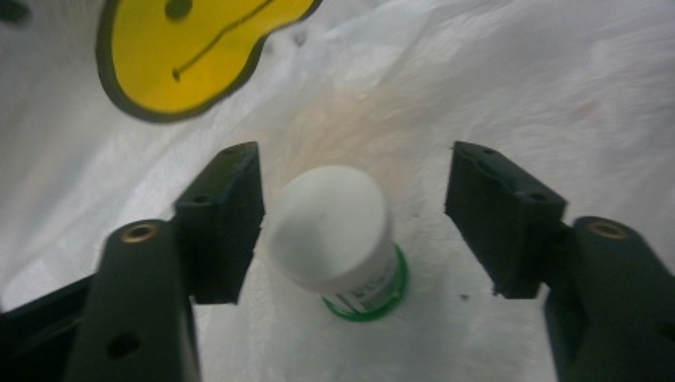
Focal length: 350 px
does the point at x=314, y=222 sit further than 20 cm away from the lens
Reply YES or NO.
NO
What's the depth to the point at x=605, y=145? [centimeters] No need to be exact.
Estimated at 15 cm.
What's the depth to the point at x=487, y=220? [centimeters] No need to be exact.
That's 9 cm.
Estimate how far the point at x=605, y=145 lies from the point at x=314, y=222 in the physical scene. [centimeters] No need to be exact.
Around 13 cm.
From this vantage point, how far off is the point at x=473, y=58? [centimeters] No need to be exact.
Maybe 19 cm.
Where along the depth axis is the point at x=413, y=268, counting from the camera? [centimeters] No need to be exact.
I'd say 14 cm.
